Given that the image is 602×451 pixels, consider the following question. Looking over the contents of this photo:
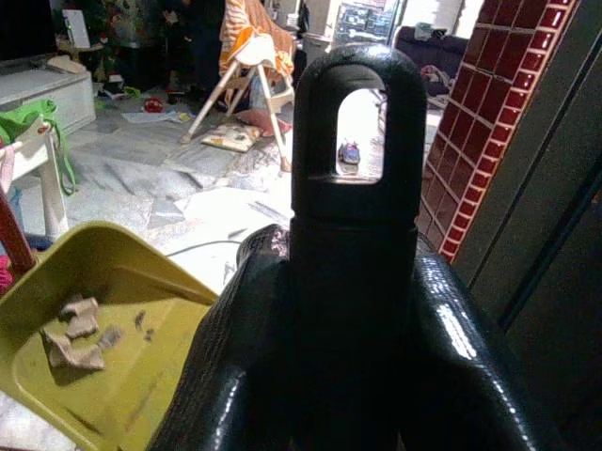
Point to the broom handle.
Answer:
(352, 140)

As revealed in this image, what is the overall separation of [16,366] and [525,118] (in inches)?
25.61

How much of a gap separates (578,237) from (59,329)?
64.6cm

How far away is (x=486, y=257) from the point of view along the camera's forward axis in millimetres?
462

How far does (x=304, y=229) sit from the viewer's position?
2.50 inches

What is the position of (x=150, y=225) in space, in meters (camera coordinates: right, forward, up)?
(-0.567, 1.443, -0.019)

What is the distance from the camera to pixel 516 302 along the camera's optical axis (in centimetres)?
47.7

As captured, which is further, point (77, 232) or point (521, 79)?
point (77, 232)

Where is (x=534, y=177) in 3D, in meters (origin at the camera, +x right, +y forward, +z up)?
(0.243, 0.401, 0.046)

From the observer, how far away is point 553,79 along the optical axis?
14.10 inches

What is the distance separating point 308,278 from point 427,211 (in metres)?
0.518

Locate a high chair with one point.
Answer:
(249, 66)

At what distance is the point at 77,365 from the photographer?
504mm

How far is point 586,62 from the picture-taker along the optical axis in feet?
1.125

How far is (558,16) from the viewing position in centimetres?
34.6

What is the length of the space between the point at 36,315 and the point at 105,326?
0.281 ft

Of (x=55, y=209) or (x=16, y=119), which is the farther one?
(x=55, y=209)

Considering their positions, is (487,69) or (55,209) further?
(55,209)

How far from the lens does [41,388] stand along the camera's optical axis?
1.572ft
